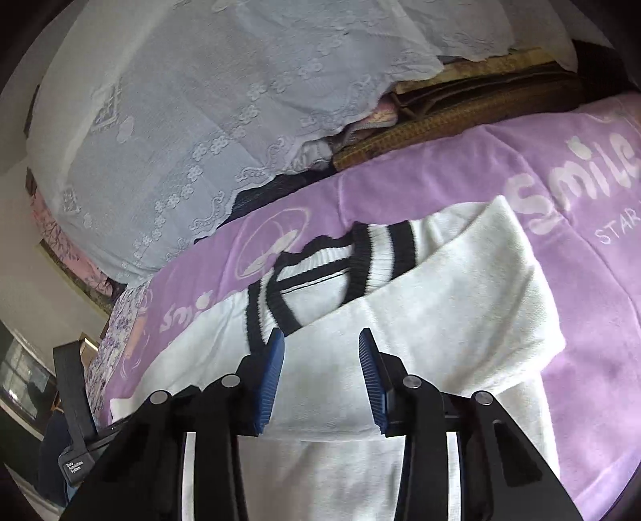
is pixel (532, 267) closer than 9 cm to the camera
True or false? false
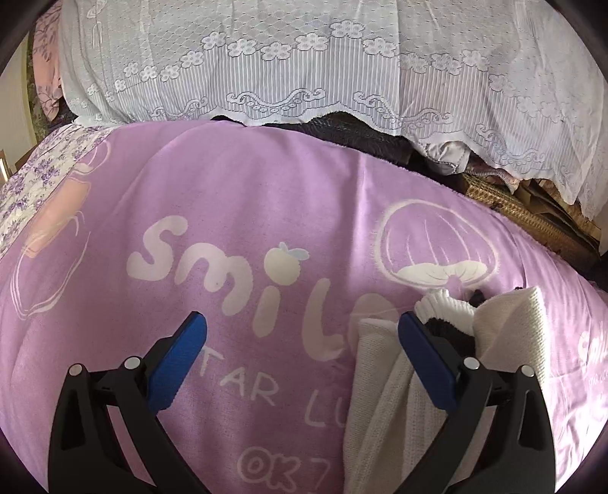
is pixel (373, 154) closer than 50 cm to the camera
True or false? true
